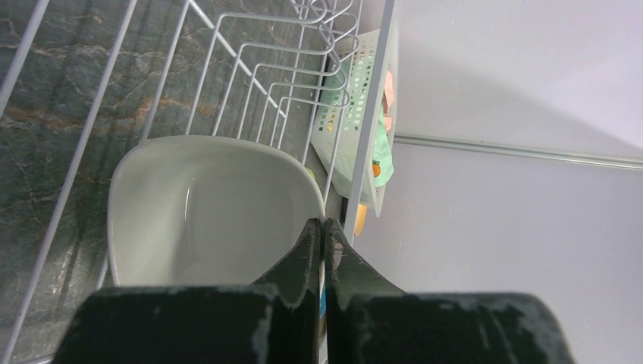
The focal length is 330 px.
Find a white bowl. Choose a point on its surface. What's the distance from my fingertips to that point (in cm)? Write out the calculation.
Where the fingertips would meet: pixel (322, 224), depth ~ 14.9 cm
White bowl: pixel (215, 197), depth ~ 17.7 cm
Forward = object depth - fingertip depth = 17.7 - 14.9 = 2.8 cm
Right of the fingertips ~ -5.8 cm
Down from the fingertips ~ -1.1 cm
Straight-line distance = sqrt(forward**2 + right**2 + down**2) = sqrt(2.8**2 + (-5.8)**2 + (-1.1)**2) = 6.5 cm
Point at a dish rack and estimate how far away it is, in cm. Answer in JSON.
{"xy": [249, 76], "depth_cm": 31.1}
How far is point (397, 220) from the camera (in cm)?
108.8
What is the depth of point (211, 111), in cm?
26.3
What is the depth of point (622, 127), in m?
0.793
